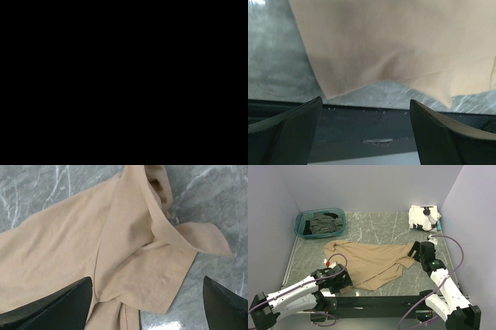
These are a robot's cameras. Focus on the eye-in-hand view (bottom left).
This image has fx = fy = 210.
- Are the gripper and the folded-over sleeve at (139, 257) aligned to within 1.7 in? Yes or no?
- no
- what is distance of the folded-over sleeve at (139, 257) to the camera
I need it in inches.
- about 10.8 in
